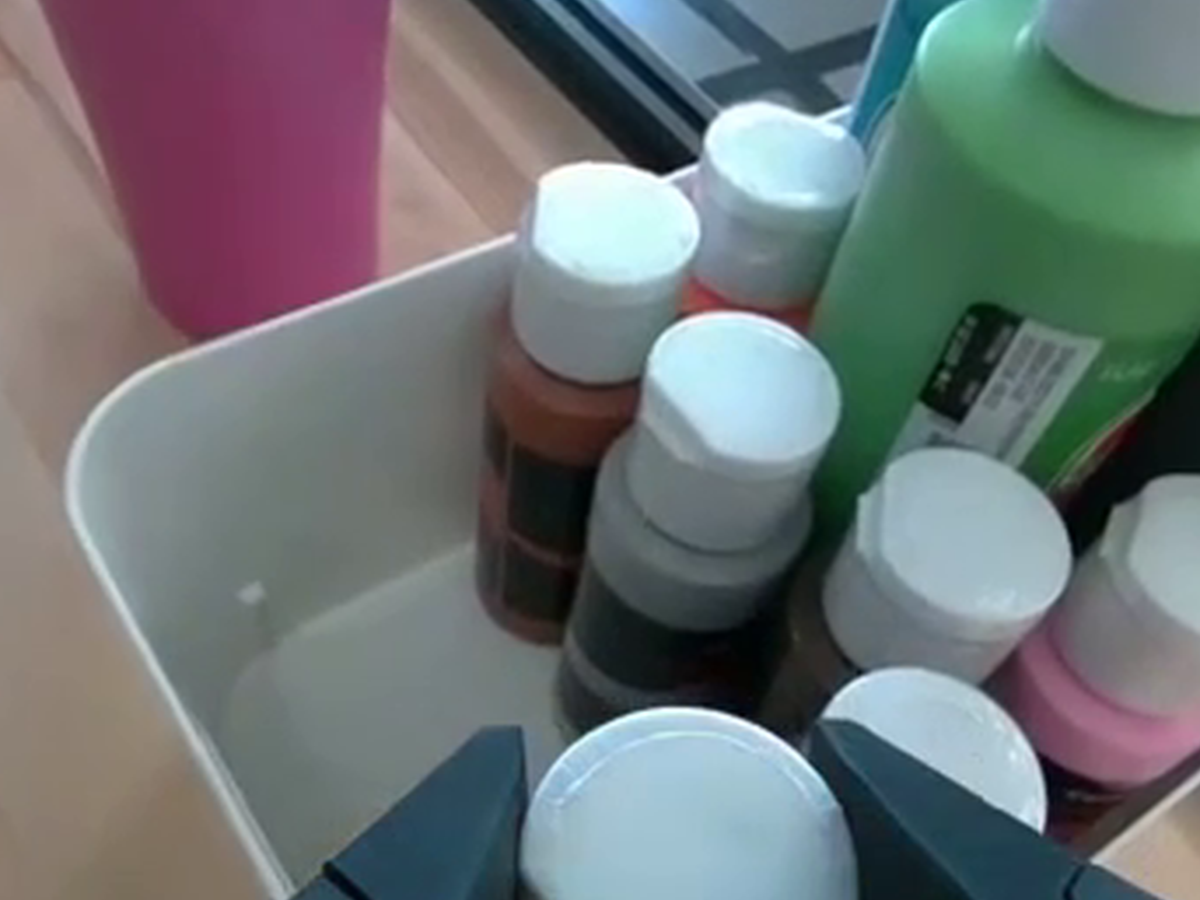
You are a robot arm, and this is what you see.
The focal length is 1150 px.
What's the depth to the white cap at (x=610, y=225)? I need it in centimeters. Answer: 16.8 cm
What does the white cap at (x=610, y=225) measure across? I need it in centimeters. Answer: 2.4 cm
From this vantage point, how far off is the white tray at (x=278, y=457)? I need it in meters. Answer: 0.198 m
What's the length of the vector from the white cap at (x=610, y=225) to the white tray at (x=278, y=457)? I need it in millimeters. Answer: 71 mm
